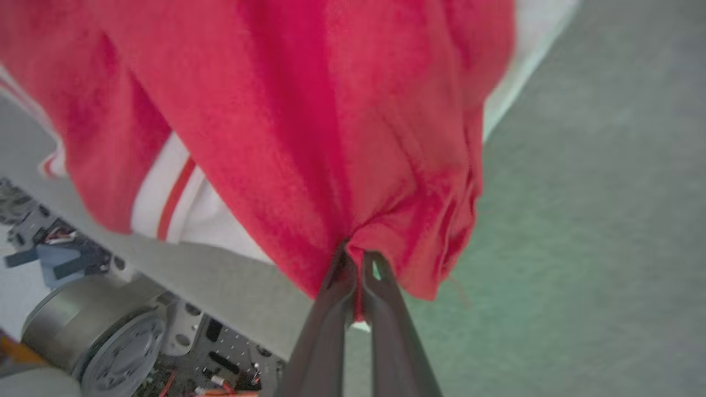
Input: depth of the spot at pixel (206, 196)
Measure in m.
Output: About 0.131 m.
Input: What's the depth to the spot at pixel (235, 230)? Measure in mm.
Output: About 141 mm.
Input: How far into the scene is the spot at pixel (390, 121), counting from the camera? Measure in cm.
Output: About 10.1 cm.
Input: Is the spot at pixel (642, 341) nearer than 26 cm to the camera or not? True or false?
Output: True.
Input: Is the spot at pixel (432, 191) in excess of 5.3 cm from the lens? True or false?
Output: True.
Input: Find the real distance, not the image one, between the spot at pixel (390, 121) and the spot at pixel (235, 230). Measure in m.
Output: About 0.096 m.
